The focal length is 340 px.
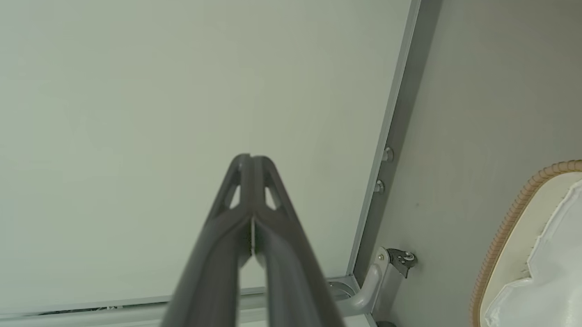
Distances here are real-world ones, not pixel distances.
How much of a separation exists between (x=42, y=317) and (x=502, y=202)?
103.2 cm

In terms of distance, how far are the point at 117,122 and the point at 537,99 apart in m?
0.715

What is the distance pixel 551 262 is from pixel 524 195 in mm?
106

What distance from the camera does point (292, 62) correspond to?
0.672 metres

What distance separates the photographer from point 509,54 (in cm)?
57.1

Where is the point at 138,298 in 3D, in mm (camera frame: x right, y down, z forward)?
(-423, 378, 929)

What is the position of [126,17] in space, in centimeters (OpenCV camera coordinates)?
(-28.9, -25.8, 55.1)

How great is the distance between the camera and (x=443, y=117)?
28.80 inches

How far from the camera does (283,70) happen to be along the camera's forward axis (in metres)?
0.677

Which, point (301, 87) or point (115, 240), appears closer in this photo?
point (301, 87)

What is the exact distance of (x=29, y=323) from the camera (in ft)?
2.545

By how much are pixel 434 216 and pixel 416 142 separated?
162mm

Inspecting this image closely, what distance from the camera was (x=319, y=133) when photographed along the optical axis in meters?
0.777

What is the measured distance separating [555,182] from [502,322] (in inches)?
7.87

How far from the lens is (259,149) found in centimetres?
76.1

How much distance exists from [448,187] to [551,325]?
314 millimetres

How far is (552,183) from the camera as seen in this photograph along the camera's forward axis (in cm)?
38.2

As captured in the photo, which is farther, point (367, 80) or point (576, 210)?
point (367, 80)

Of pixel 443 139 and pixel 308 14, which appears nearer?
pixel 308 14

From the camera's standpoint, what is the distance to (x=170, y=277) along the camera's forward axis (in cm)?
90.4

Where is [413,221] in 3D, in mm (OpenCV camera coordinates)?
(281, 133, 855)

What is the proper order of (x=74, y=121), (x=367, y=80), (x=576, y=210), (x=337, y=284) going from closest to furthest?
(x=576, y=210)
(x=74, y=121)
(x=367, y=80)
(x=337, y=284)

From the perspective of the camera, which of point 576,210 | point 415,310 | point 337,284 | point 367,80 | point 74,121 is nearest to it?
point 576,210
